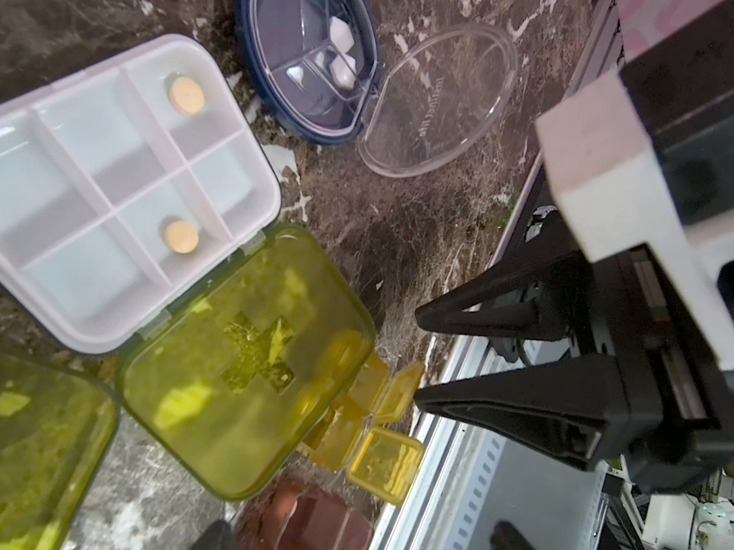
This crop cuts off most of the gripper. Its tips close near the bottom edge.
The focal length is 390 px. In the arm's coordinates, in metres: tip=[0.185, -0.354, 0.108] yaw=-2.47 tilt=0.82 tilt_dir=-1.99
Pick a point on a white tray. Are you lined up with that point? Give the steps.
White tray: pixel (56, 181)
Where the gripper would land if it went straight down: (200, 426)
Gap right in the image: about -0.043 m
Gap up in the image: about 0.085 m
Image right, in the arm's axes = (cos(yaw), sin(yaw)) = (cos(-2.47), sin(-2.47)) = (-0.783, -0.622)
Image up, in the arm's axes = (-sin(yaw), cos(yaw)) = (0.622, -0.783)
Move = gap right * image right + gap up * image up = -0.043 * (-0.783, -0.622) + 0.085 * (0.622, -0.783) = (0.087, -0.040) m
New position = tip + move = (0.185, -0.354) + (0.087, -0.040) = (0.272, -0.394) m
Distance to move = sqrt(0.087^2 + (-0.040)^2) = 0.096 m
Lined up (within 0.02 m)? 0.096 >= 0.02, so no
